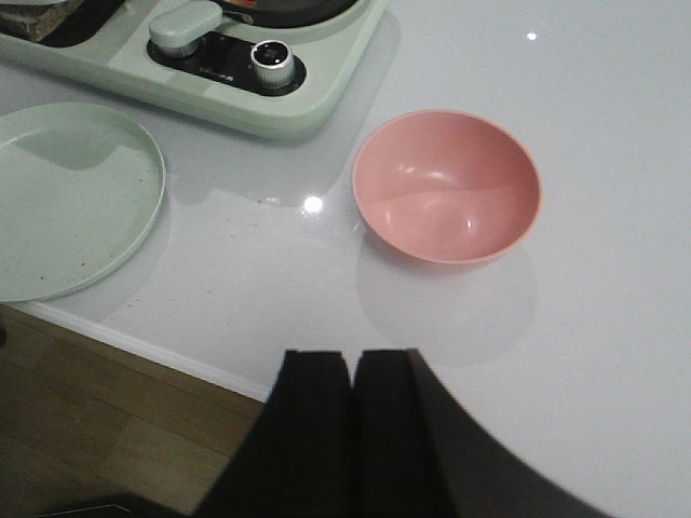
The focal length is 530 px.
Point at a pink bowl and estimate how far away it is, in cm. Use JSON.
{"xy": [447, 188], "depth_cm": 42.0}
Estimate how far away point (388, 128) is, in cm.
40.0
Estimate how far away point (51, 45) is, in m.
0.438
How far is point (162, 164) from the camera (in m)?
0.426
